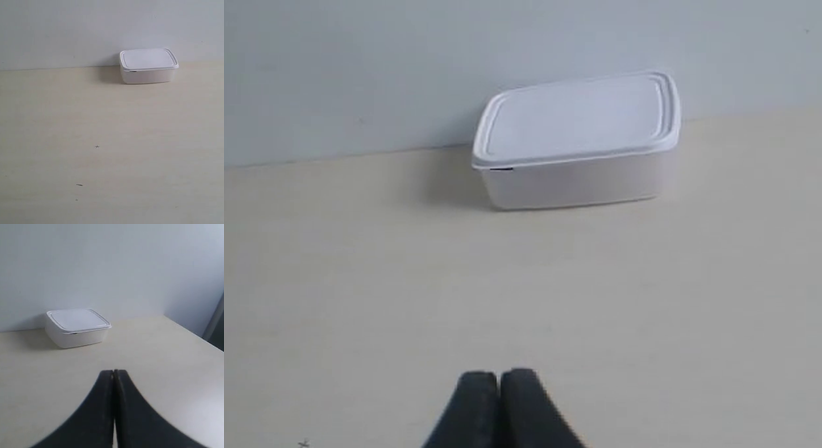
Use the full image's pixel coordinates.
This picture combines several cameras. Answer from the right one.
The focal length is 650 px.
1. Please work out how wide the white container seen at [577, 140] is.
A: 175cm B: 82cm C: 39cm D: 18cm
D: 18cm
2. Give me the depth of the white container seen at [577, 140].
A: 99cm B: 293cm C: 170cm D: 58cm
D: 58cm
